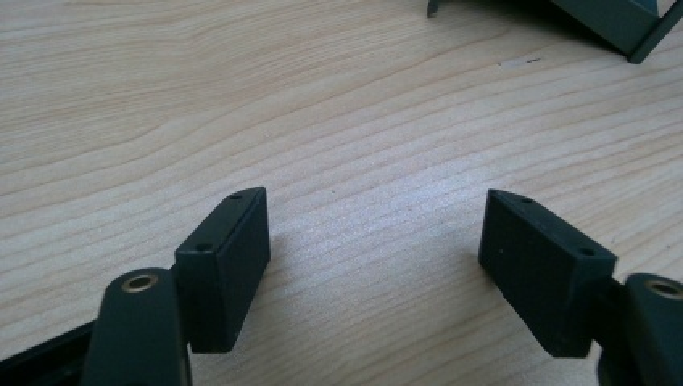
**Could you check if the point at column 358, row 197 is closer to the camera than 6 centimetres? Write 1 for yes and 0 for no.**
0

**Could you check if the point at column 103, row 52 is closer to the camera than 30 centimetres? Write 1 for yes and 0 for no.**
1

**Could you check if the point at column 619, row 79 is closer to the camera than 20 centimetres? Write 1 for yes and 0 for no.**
1

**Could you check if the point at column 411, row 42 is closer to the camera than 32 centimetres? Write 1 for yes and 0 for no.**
1

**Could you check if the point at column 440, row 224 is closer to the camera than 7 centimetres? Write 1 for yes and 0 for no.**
0

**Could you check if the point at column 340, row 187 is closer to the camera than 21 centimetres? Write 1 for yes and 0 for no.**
1

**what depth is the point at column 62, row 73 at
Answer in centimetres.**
14.7 centimetres

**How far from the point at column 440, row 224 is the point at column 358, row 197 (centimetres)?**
2.9 centimetres

